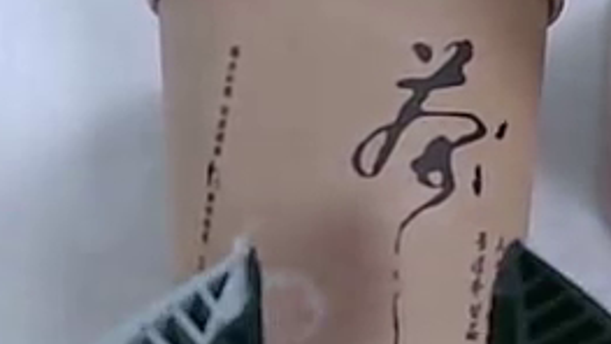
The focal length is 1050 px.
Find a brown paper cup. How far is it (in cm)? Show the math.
Pixel: (351, 63)
Edge pixels: (172, 205), (524, 230)
Size in pixels = √((524 − 172)² + (230 − 205)²) = 353 px
Actual size ≈ 5.1 cm
Depth = focal length × actual size ÷ size in pixels = 1050 × 5.1 ÷ 353 = 15.2 cm
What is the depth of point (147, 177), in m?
0.224
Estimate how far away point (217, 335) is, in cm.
11.4
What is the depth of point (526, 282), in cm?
11.6
